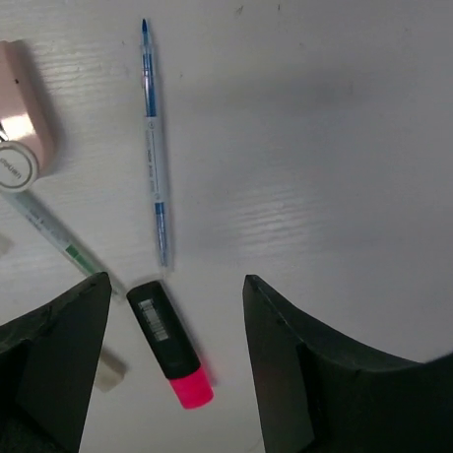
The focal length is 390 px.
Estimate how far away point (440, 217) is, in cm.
24.8
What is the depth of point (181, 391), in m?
0.277
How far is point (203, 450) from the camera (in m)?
0.330
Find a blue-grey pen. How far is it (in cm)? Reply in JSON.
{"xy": [156, 157], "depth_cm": 21.9}
